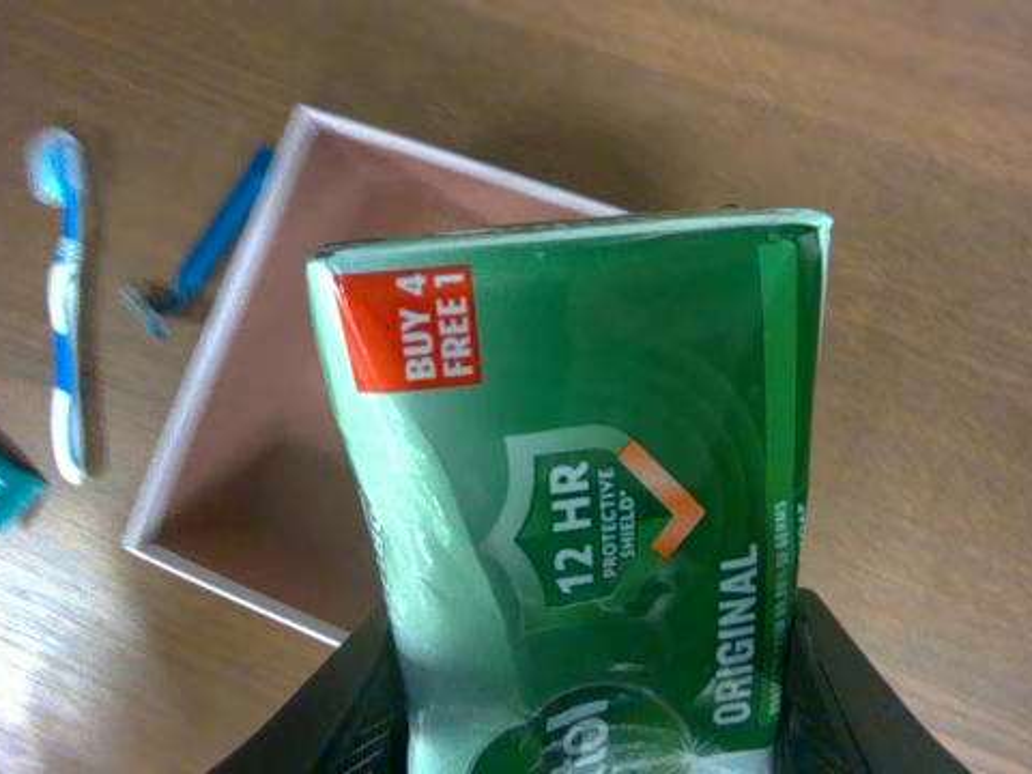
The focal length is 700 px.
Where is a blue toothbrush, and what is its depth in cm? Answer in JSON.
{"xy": [54, 162], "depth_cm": 38.1}
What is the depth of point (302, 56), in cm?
38.7
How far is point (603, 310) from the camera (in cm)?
6.7
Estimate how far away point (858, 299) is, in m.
0.34
